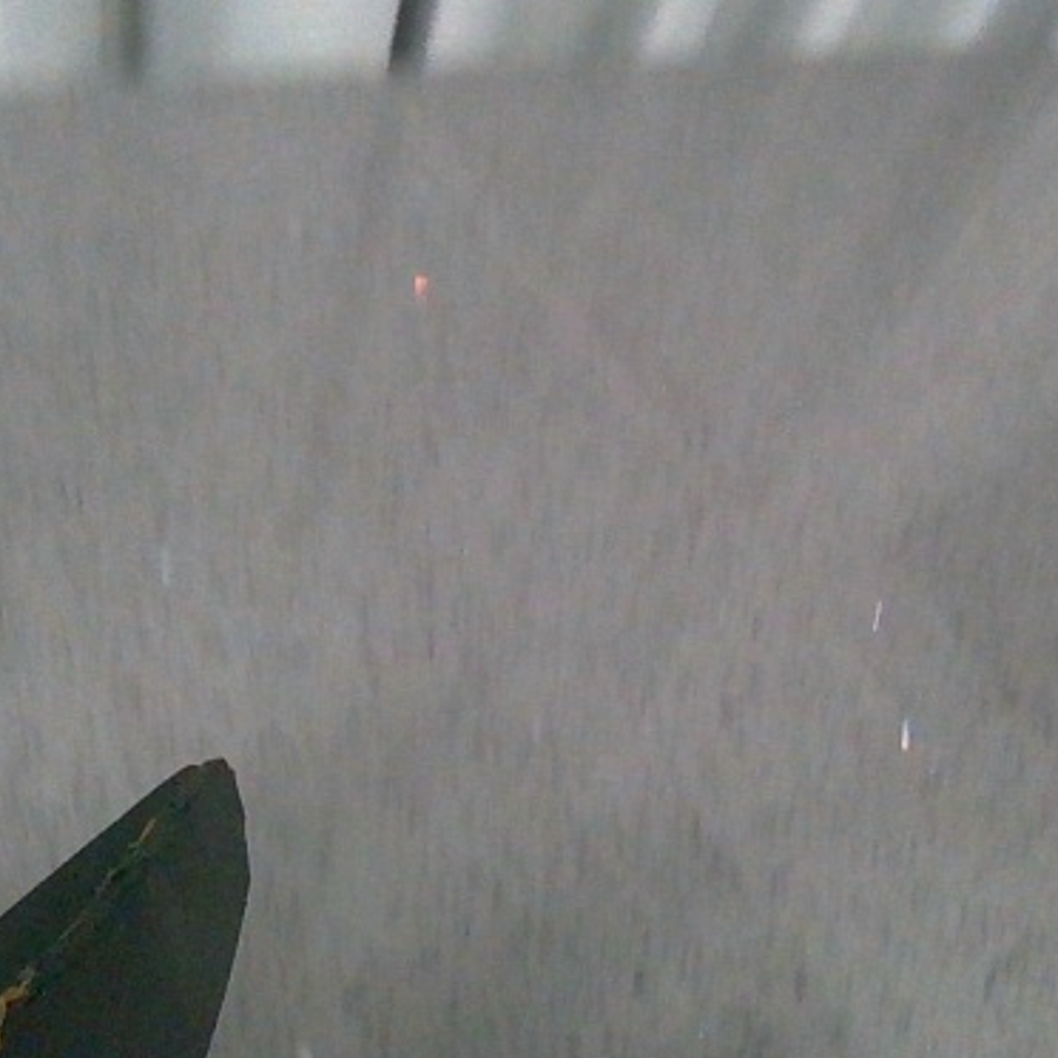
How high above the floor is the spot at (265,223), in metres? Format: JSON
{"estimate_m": 0.000}
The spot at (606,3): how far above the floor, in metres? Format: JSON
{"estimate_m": 0.035}
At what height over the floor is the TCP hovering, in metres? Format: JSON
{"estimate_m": 0.144}
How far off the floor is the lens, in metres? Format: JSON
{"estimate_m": 0.227}
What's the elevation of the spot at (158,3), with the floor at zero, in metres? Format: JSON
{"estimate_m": 0.025}
